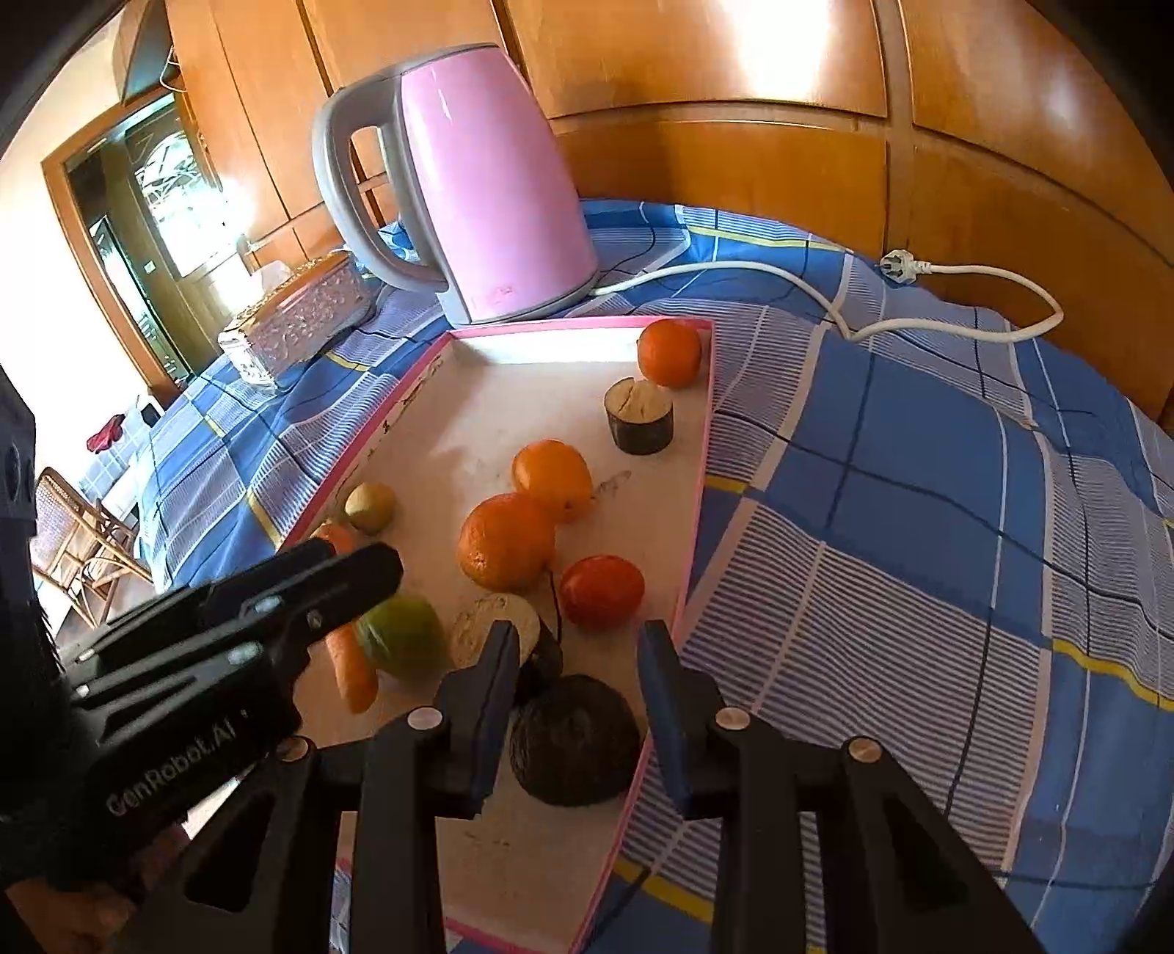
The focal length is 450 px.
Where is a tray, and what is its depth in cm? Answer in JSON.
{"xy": [523, 872], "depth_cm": 11.2}
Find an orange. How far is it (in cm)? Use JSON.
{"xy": [552, 472], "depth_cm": 18.5}
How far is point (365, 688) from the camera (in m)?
0.15
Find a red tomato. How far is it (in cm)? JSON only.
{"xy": [601, 591], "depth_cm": 15.4}
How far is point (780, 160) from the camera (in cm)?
28.5
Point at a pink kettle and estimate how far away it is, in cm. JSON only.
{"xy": [491, 216], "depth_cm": 26.7}
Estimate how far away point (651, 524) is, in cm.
19.2
